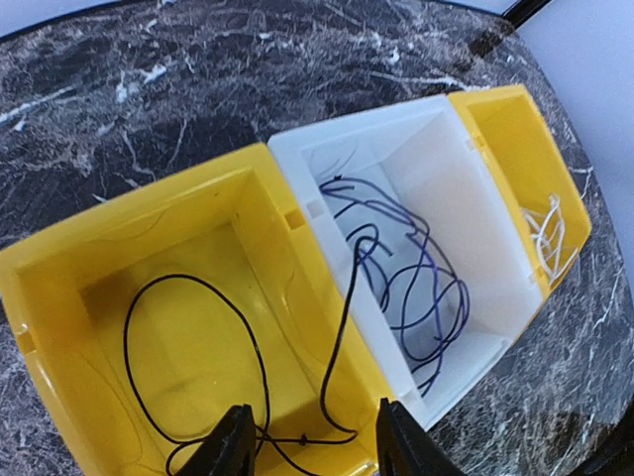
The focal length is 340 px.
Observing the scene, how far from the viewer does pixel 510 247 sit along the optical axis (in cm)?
17.5

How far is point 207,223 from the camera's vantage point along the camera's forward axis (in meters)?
0.173

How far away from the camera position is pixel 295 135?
13.9 cm

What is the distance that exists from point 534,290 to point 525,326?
2.6 centimetres

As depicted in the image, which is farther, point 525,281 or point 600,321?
point 600,321

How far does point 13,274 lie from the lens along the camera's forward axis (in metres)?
0.090

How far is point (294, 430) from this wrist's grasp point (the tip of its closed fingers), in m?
0.108

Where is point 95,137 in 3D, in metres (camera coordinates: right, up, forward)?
(-0.136, 0.065, 0.182)

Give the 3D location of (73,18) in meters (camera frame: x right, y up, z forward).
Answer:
(-0.193, 0.181, 0.191)

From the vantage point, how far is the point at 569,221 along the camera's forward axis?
0.760 ft

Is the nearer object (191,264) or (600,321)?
(191,264)

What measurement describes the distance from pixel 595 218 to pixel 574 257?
0.263 metres

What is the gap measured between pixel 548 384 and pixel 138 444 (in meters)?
0.364

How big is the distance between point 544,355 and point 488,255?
0.191 m

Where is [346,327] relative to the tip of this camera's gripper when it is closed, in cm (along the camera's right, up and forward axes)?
(1.2, 2.0, 3.5)

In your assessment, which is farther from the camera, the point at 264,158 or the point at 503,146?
the point at 503,146

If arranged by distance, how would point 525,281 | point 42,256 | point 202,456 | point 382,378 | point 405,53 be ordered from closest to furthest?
point 202,456
point 42,256
point 382,378
point 525,281
point 405,53

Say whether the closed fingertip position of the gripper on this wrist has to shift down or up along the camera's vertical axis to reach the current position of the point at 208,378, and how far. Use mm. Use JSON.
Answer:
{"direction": "down", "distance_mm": 23}

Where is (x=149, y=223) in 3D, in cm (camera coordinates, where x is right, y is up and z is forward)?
(-6.3, 0.6, 12.5)

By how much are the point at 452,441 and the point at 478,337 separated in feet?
0.296

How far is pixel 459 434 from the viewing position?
0.726 ft

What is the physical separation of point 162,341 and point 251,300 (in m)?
0.056

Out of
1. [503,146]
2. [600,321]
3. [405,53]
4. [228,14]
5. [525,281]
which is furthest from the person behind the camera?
[600,321]

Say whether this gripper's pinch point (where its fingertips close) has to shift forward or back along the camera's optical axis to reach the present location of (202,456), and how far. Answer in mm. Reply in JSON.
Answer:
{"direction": "back", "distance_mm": 29}

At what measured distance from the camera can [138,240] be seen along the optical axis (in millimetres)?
137

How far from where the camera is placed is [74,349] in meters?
0.119

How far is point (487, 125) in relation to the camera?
0.881 feet
